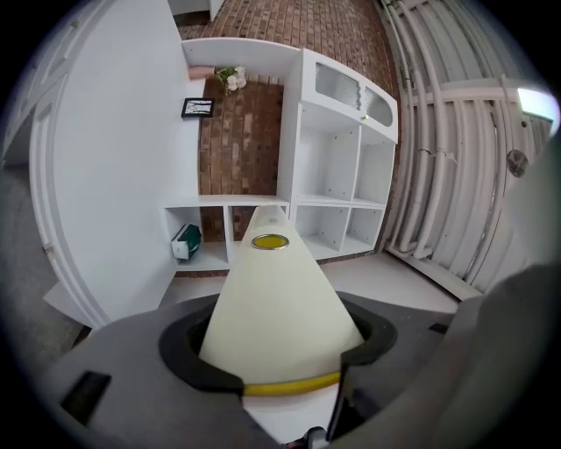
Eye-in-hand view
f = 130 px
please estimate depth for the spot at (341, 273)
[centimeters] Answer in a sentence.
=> Seen from the camera, the spot at (341, 273) lies at a depth of 111.9 centimeters.
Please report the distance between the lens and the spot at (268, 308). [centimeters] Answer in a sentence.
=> The camera sees the spot at (268, 308) at a depth of 7.5 centimeters.
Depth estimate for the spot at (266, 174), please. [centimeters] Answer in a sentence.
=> Along the camera's viewing axis, the spot at (266, 174) is 80.7 centimeters out.
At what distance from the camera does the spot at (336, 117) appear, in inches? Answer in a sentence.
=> Relative to the camera, the spot at (336, 117) sits at a depth of 20.3 inches.
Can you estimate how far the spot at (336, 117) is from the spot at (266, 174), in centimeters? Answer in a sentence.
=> The real-world distance between the spot at (266, 174) and the spot at (336, 117) is approximately 50.3 centimeters.
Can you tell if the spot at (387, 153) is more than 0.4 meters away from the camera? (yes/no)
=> yes
